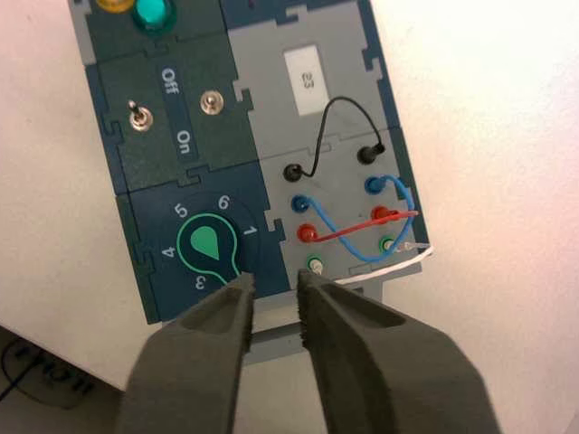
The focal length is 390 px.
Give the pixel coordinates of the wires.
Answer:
(372, 223)

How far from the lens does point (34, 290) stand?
352 mm

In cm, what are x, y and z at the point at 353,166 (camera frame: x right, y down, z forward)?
(4.7, -3.7, 29.1)

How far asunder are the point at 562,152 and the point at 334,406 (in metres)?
0.41

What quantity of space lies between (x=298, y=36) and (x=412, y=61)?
15.1cm

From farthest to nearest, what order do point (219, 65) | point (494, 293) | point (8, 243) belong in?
point (494, 293) > point (8, 243) > point (219, 65)

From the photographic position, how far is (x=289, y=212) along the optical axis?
0.29 meters

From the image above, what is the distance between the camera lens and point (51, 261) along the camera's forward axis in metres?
0.35

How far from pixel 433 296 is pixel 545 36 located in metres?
0.28

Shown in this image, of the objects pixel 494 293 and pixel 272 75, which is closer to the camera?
pixel 272 75

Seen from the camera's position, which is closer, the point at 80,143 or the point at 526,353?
the point at 80,143

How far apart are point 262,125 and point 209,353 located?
230 millimetres

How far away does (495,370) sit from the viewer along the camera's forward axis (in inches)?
15.68

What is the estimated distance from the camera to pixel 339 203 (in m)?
0.29

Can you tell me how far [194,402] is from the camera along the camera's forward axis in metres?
0.07

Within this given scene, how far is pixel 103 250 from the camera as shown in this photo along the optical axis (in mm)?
358

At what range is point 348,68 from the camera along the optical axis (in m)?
0.29

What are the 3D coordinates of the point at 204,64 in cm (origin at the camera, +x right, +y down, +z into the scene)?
(-6.3, -11.4, 28.0)
